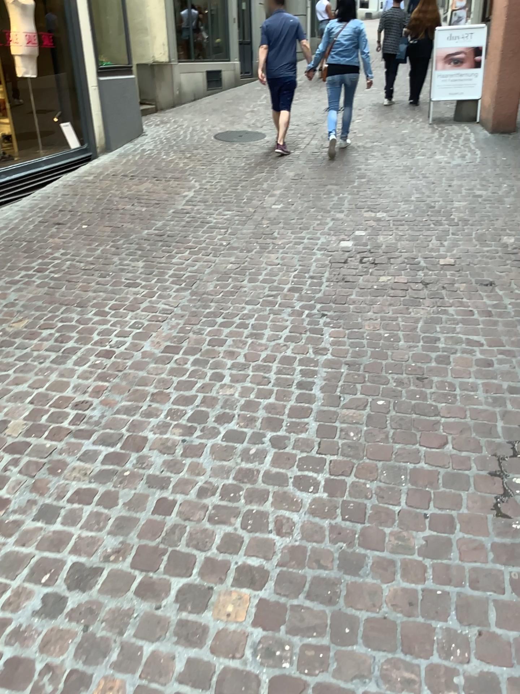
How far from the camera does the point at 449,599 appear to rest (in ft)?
5.50

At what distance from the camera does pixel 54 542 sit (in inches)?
76.4

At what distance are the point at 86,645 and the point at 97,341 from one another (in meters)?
1.78

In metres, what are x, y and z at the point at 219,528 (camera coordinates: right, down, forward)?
(-0.13, 0.64, 1.95)

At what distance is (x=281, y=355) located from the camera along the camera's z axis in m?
2.93

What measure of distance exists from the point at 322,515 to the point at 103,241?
10.5 ft

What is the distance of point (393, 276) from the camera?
3699mm

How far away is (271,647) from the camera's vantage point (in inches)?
62.2

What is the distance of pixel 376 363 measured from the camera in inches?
111

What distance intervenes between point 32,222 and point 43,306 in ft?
5.88

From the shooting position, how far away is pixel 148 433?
95.6 inches

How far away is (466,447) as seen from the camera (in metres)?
2.25

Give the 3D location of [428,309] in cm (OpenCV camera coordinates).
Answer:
(97, -17, 329)

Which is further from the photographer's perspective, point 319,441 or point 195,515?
point 319,441

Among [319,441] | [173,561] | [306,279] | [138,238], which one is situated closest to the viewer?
[173,561]

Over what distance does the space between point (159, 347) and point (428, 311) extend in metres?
1.51

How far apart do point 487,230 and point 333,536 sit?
3215mm

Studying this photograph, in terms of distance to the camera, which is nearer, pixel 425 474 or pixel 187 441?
pixel 425 474

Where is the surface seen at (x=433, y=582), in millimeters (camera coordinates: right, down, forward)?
(524, 730, 1727)

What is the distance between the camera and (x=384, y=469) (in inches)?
85.7

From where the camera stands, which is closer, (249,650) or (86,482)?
(249,650)

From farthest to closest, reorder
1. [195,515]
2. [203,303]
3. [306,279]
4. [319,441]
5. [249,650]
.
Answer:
[306,279]
[203,303]
[319,441]
[195,515]
[249,650]

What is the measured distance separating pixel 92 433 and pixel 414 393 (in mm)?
1426
